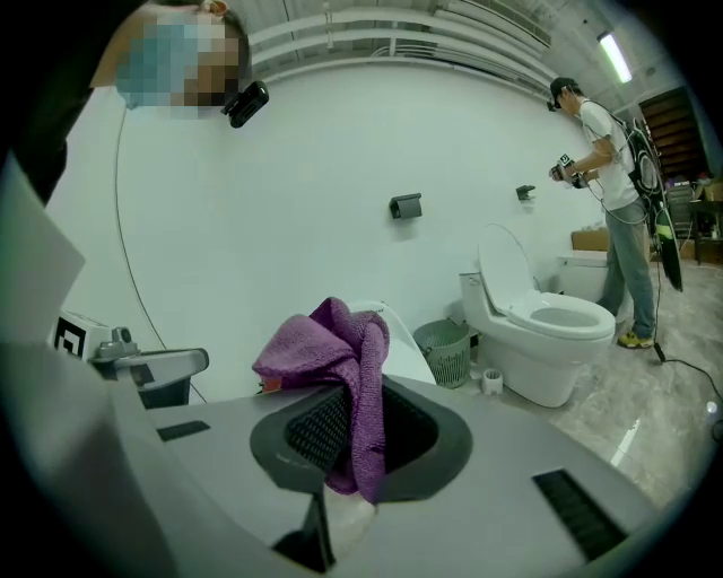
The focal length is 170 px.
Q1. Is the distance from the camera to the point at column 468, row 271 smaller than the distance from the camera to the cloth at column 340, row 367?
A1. no

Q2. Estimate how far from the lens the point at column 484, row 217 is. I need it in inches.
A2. 40.2 inches

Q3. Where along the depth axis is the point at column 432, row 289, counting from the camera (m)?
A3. 1.062 metres

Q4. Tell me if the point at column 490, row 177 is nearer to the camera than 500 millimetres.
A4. no

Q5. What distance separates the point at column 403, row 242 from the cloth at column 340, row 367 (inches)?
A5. 40.2 inches

